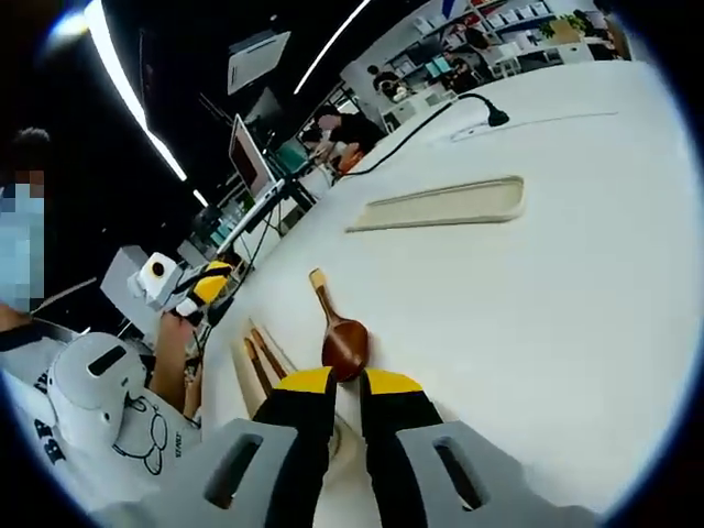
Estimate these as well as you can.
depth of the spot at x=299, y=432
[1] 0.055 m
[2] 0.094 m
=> 1
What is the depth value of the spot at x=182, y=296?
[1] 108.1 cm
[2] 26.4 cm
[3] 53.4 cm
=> 2
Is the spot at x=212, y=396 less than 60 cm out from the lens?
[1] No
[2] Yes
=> 2
